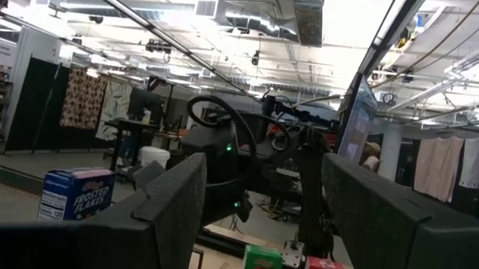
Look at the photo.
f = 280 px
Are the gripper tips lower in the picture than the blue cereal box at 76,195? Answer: no
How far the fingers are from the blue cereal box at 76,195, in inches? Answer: about 12.0in
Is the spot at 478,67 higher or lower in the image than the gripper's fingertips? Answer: higher
